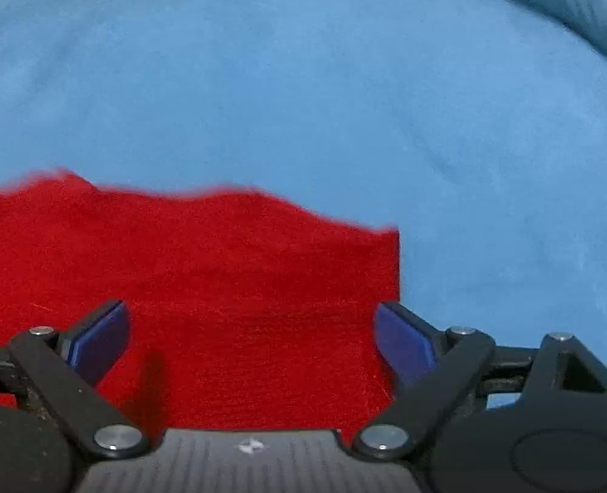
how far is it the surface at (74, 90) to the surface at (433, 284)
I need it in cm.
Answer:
33.5cm
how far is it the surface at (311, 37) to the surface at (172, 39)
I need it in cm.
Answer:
14.9cm
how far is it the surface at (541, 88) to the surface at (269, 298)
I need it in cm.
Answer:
30.3cm
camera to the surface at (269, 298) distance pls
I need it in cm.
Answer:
15.6cm
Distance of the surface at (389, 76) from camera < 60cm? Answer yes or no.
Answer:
yes
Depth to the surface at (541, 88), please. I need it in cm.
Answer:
32.0cm
